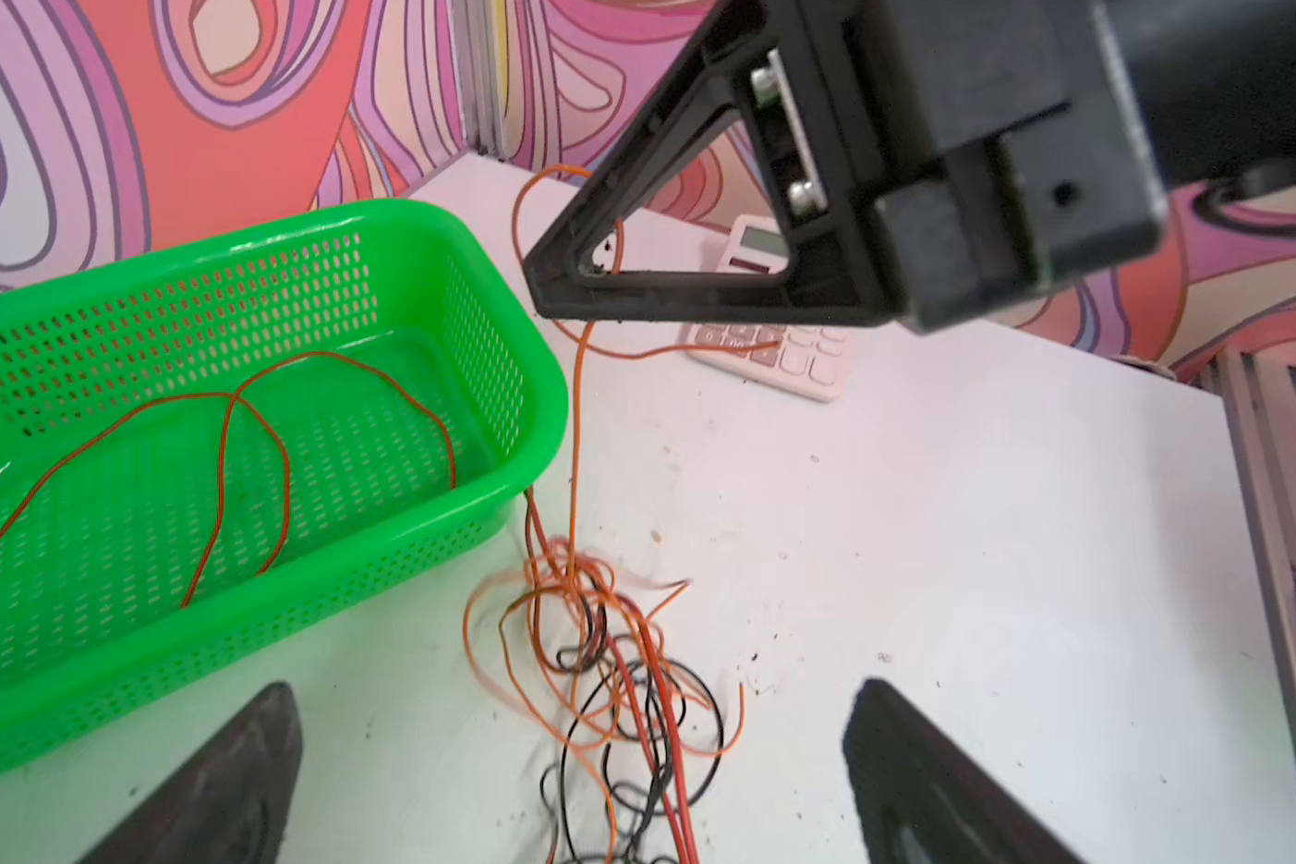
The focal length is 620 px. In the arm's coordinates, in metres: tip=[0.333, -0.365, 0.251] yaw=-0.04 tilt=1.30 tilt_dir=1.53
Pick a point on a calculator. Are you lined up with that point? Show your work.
Calculator: pixel (805, 364)
Going straight down, the gripper lands: below the image
Offset right in the image ≈ 0.177 m
Offset up in the image ≈ 0.307 m
Image right, in the arm's axes = (cos(yaw), sin(yaw)) = (cos(-0.04), sin(-0.04)) = (0.999, -0.040)
Image up, in the arm's axes = (-sin(yaw), cos(yaw)) = (0.040, 0.999)
Move = offset right * image right + offset up * image up = 0.177 * (0.999, -0.040) + 0.307 * (0.040, 0.999) = (0.189, 0.300) m
New position = tip + move = (0.333, -0.365) + (0.189, 0.300) = (0.522, -0.065) m
Distance to move = sqrt(0.189^2 + 0.300^2) = 0.355 m
Lined up (within 0.02 m)? 0.355 >= 0.02, so no
